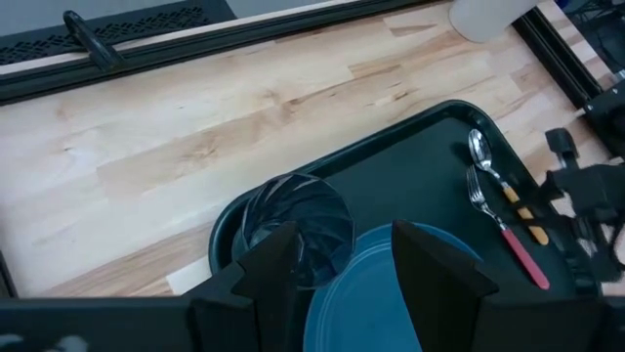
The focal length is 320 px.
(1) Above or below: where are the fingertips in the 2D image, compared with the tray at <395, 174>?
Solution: below
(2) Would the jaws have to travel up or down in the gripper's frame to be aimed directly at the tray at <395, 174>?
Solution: down
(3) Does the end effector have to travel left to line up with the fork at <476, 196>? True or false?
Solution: false
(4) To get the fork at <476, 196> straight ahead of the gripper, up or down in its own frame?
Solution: down
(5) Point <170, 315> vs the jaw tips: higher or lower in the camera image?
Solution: lower
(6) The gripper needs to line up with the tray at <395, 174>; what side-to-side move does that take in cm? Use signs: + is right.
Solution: 9.7
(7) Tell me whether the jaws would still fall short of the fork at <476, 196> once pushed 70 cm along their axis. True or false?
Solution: false
